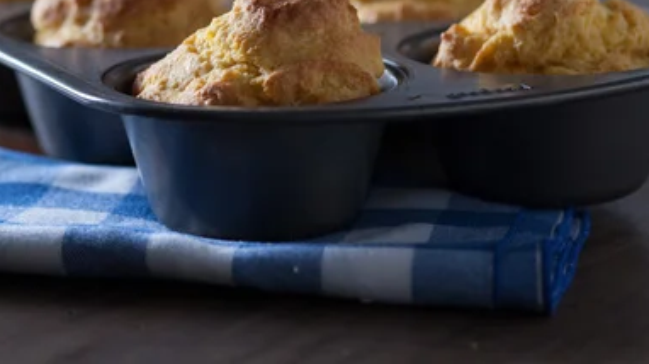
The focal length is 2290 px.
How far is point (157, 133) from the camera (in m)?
0.667
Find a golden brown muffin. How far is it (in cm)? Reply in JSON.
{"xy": [270, 55], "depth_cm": 67.1}
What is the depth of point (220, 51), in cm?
67.5
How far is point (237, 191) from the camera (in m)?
0.663
